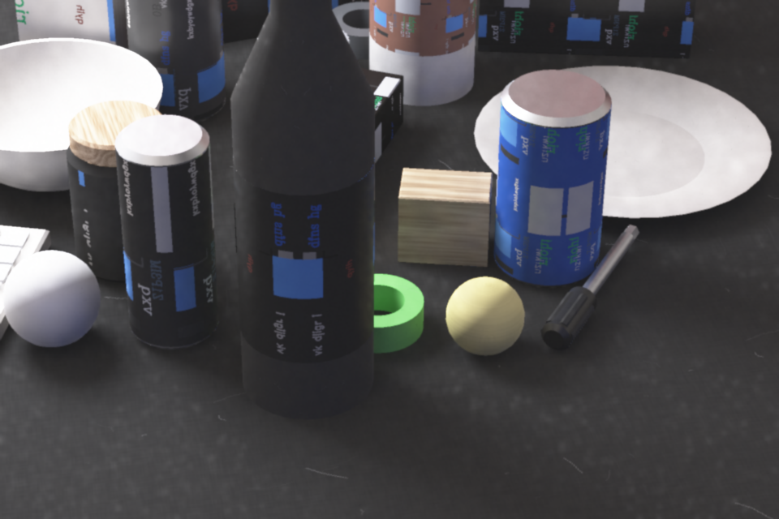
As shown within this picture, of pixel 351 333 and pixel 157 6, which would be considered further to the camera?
pixel 157 6

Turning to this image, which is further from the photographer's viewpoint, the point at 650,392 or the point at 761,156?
the point at 761,156

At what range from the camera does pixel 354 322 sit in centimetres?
107.8

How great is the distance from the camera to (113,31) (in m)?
1.353

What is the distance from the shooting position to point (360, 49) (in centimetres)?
144.8

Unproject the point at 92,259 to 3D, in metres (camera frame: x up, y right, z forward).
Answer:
(0.000, -0.182, 1.200)

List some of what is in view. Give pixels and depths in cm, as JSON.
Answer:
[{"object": "block", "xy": [445, 217], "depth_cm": 121.0}]

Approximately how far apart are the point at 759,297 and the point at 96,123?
0.418 m

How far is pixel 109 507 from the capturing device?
3.411 ft

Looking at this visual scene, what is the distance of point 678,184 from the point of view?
51.33 inches

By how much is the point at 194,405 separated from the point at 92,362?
0.243 feet

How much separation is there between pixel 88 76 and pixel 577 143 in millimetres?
388

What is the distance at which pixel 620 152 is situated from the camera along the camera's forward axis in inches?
52.63

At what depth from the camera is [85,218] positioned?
3.888 ft

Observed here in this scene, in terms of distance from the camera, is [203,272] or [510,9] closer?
[203,272]

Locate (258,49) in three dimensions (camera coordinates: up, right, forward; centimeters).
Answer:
(10.8, -6.7, 100.2)

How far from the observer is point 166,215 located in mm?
1097

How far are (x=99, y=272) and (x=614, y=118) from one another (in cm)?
39.3
